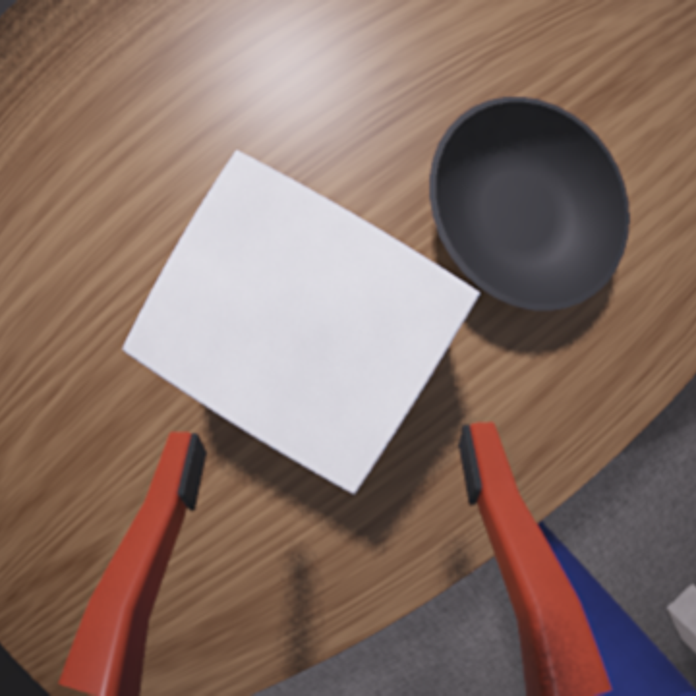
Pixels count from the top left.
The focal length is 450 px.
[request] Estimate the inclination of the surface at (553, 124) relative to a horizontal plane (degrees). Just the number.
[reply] 62
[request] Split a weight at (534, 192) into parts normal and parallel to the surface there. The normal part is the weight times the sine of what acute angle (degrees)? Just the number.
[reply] 90
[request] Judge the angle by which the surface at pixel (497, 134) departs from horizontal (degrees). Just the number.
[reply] 47
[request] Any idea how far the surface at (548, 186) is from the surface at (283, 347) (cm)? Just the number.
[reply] 17
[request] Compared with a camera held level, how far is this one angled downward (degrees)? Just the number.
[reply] 86
